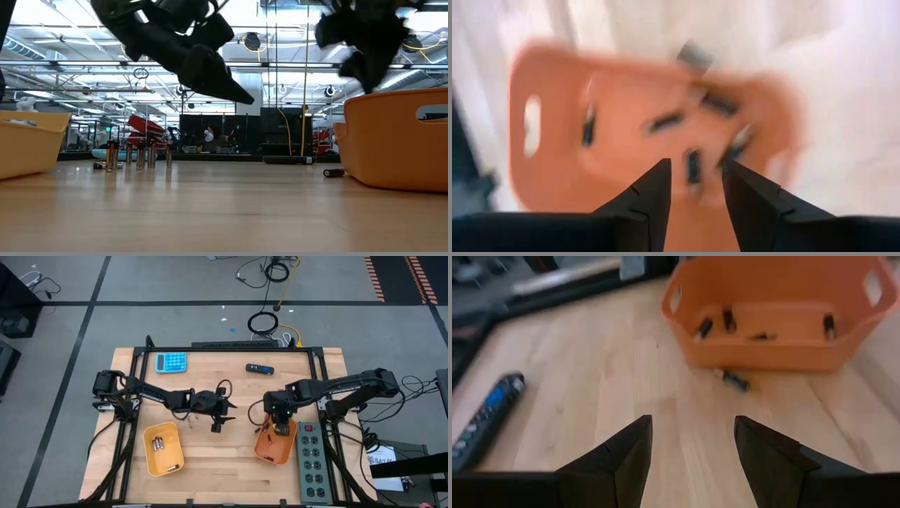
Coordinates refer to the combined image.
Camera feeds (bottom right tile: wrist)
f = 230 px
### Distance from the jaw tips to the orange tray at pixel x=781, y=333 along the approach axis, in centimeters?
About 18.6 cm.

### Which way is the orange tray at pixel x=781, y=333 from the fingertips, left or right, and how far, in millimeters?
116 mm right.

